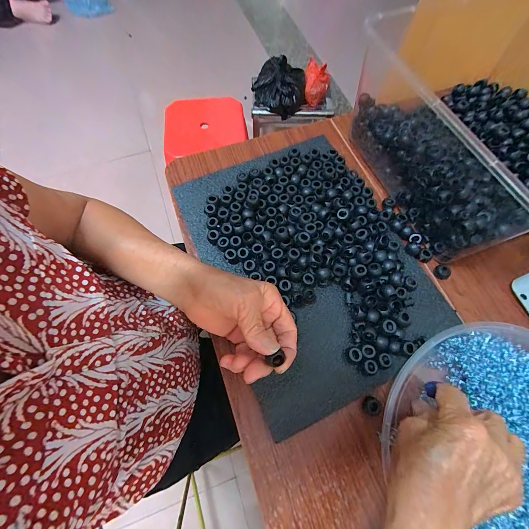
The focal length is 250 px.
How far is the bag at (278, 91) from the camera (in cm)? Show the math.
Edge pixels: (282, 54), (282, 119)
Actual span ≈ 22.7 cm
Span in the image = 119 − 54 = 65 px
Distance = focal length × actual span ÷ span in the image = 250 × 22.7 ÷ 65 = 87.3 cm
